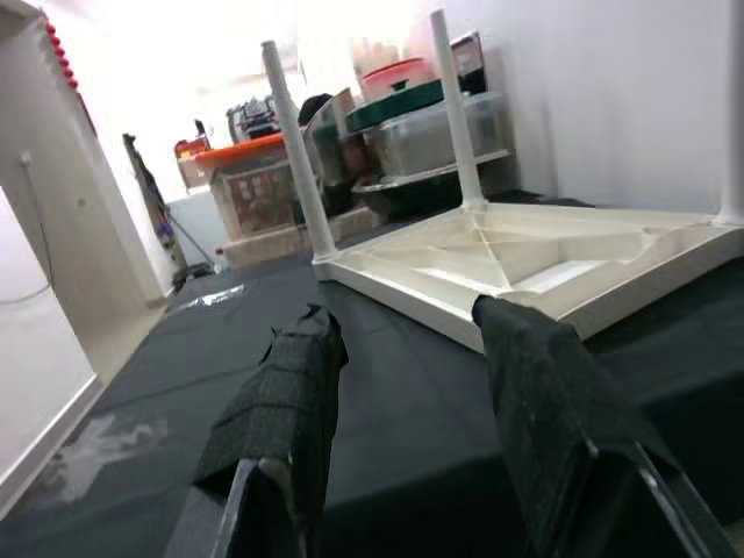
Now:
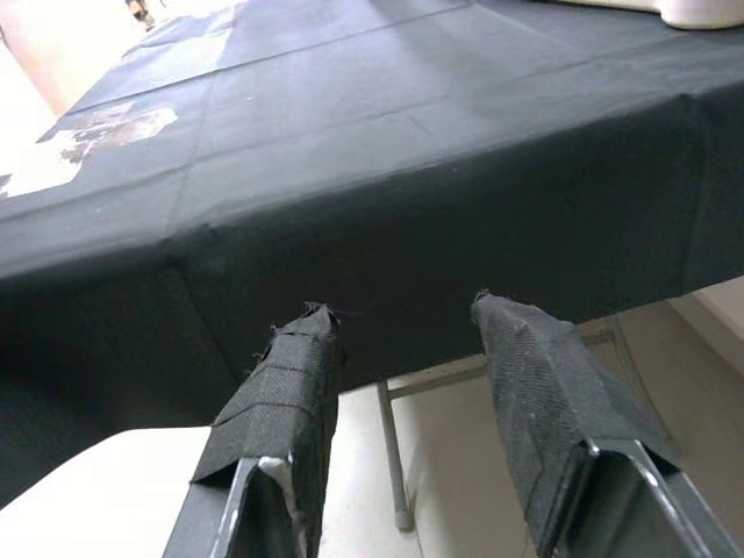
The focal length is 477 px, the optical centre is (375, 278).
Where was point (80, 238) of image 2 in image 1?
out of view
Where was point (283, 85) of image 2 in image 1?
hidden
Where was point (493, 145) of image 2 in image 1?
[355, 504]
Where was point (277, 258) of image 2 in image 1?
out of view
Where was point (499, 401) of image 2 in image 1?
on the gripper
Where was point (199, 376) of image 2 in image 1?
out of view
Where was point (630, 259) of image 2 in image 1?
out of view
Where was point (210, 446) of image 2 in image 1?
on the gripper
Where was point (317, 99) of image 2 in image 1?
hidden
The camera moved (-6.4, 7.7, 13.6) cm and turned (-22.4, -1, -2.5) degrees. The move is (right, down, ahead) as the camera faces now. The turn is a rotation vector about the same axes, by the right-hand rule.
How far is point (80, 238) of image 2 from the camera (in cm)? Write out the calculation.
In image 1: out of view, so can't triangulate
Depth by eye ≈ 23.3 cm
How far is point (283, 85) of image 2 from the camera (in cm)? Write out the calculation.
In image 1: hidden, so can't triangulate
Depth by eye ≈ 36.2 cm
